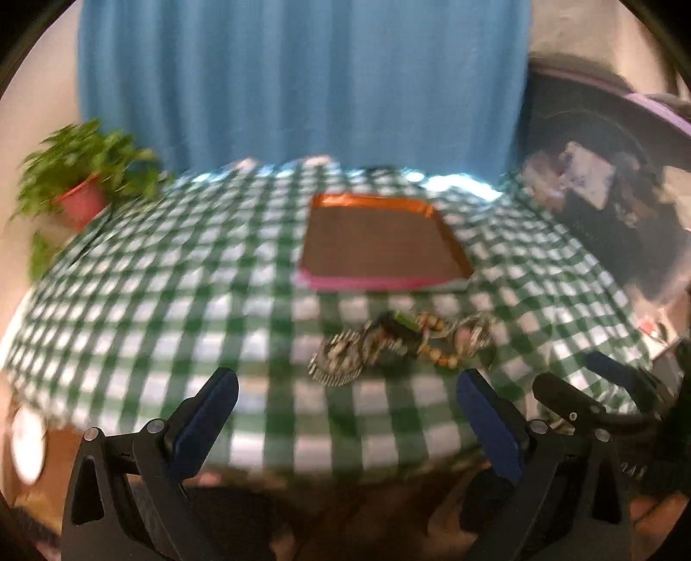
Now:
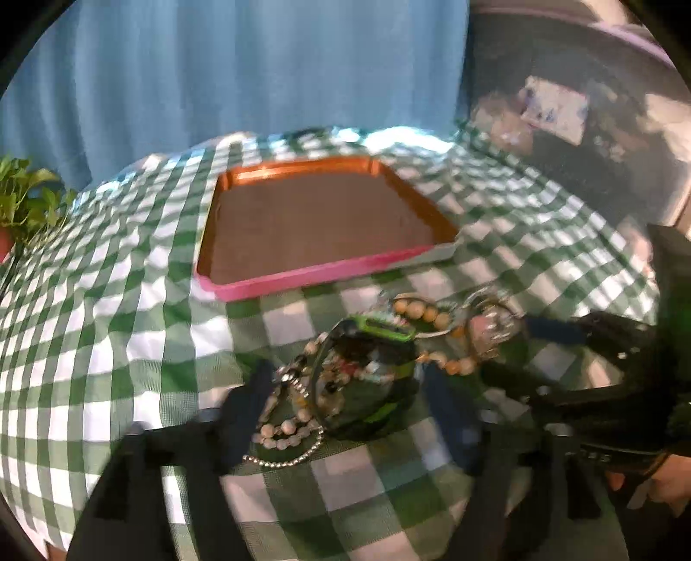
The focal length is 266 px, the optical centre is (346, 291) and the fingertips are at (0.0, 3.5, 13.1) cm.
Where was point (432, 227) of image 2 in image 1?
[459, 266]
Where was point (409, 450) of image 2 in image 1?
[408, 391]
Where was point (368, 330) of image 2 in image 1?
[399, 317]
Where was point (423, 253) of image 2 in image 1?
[445, 283]
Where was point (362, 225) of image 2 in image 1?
[410, 256]
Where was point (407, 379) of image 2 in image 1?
[414, 351]
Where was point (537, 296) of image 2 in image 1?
[520, 326]
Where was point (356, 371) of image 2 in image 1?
[388, 342]
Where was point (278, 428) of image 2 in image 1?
[339, 364]
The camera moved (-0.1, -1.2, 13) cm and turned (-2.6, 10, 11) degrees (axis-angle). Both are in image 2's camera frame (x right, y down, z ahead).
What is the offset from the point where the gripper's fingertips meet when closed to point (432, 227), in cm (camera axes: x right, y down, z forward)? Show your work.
In image 1: (459, 266)
Lens distortion: too large to triangulate
Depth by eye ≈ 28.2 cm
Right of the camera ≈ 9.8 cm
Down from the camera ≈ -7.3 cm
From the fingertips = (right, down, depth) - fingertips = (9.8, -7.3, 28.2) - (0.0, 3.5, 13.1) = (9.8, -10.8, 15.1) cm
Between the fingers? no
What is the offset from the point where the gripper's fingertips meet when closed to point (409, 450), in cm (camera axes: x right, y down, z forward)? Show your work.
In image 1: (408, 391)
Lens distortion: too large to triangulate
Depth by eye ≈ 12.9 cm
Right of the camera ≈ 3.6 cm
Down from the camera ≈ 9.1 cm
From the fingertips = (right, down, depth) - fingertips = (3.6, 9.1, 12.9) - (0.0, 3.5, 13.1) = (3.6, 5.6, -0.2) cm
Between the fingers? no
